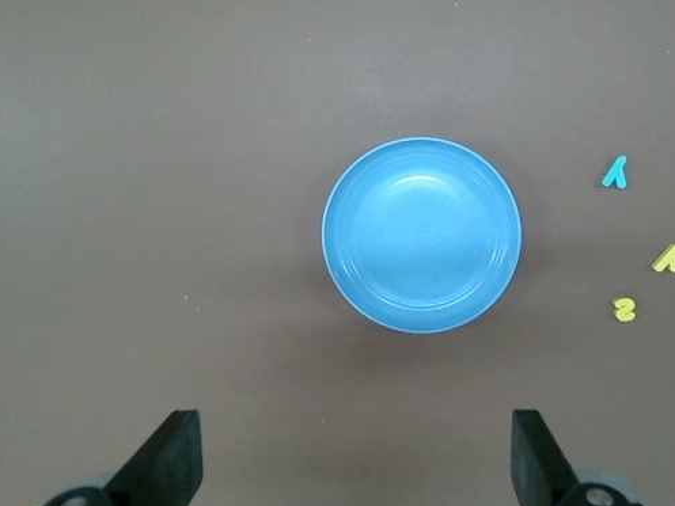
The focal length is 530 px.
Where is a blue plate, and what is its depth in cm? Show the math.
Location: (421, 217)
Edges: (351, 165), (491, 304)
Apparent size = sqrt((491 - 351)^2 + (304 - 165)^2) = 197 px
Physical size: about 19.8 cm
Distance = focal length * physical size / apparent size = 530 * 19.8 / 197 = 53.3 cm
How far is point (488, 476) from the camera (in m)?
0.581
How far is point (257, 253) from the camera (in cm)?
56.0
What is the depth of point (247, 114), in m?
0.541
